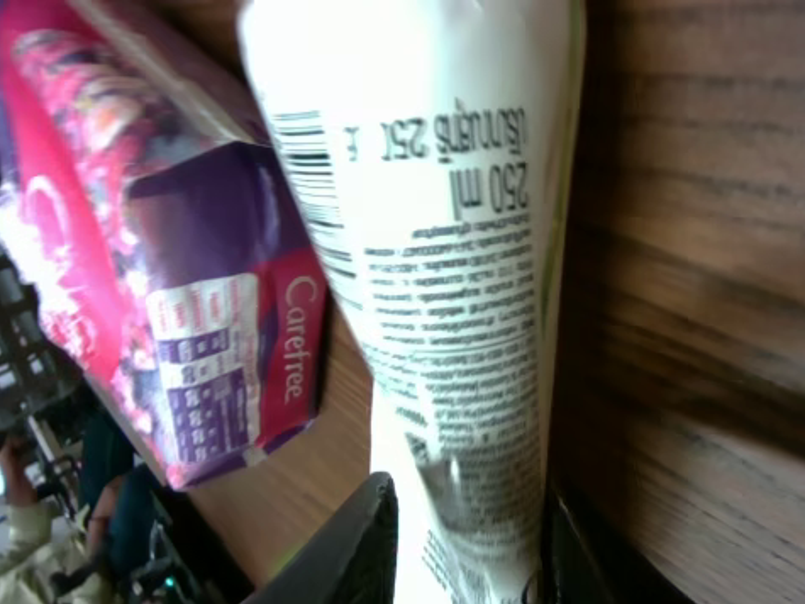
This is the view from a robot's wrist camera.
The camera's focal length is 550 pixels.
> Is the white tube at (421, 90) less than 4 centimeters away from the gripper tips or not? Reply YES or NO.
NO
